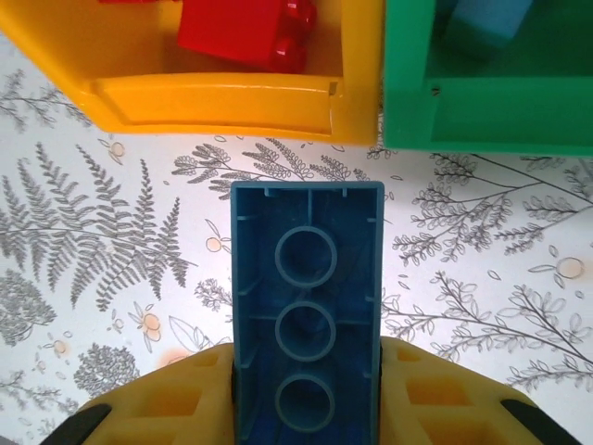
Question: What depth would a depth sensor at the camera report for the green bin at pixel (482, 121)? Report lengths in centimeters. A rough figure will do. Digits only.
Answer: 11

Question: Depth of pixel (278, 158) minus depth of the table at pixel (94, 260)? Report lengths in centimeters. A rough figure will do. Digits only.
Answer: -5

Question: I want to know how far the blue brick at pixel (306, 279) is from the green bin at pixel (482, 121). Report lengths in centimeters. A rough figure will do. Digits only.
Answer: 7

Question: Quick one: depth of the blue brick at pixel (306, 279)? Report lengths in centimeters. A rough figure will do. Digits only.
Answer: 8

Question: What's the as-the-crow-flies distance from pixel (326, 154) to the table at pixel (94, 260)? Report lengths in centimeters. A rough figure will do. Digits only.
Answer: 15

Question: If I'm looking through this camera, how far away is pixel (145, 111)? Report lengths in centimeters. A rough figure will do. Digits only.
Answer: 14

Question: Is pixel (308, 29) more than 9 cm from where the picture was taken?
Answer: Yep.

